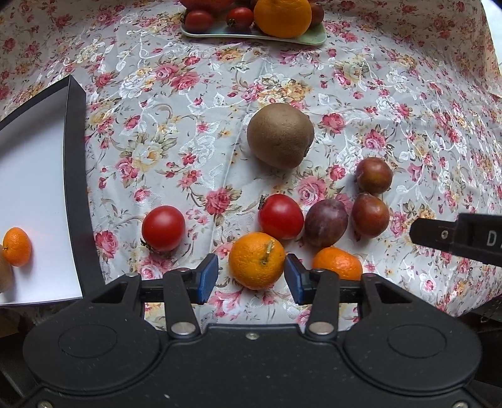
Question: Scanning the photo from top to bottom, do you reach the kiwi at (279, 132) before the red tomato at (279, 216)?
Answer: yes

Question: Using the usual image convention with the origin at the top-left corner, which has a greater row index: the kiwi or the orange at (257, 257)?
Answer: the orange

